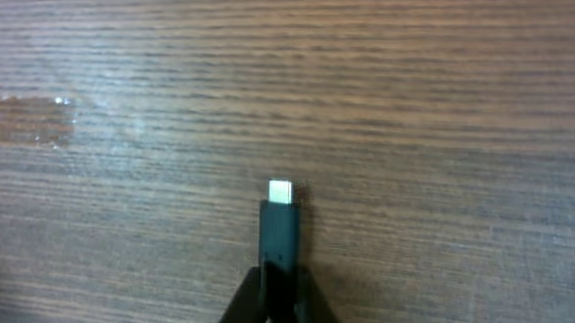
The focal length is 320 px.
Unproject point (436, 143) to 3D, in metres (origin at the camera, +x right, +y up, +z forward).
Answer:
(0.044, 0.005, 0.093)

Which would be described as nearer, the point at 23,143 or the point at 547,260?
the point at 547,260

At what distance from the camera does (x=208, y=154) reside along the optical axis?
101mm

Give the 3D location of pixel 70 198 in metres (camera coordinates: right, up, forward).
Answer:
(-0.075, -0.013, 0.106)

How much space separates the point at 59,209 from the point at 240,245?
66 mm

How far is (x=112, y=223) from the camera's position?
0.104 metres

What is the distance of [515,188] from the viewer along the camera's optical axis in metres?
0.090

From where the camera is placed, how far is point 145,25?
105 millimetres

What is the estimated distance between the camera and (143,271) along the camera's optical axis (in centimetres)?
10.2

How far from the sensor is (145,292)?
10.2 centimetres

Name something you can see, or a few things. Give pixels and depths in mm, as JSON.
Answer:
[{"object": "charger", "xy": [278, 234], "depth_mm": 91}]

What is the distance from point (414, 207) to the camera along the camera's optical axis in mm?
93

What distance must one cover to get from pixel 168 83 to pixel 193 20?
22 millimetres

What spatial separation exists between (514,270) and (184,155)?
0.341ft

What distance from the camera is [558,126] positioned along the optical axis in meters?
0.090

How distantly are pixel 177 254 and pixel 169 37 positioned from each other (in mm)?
71

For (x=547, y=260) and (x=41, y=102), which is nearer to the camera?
(x=547, y=260)
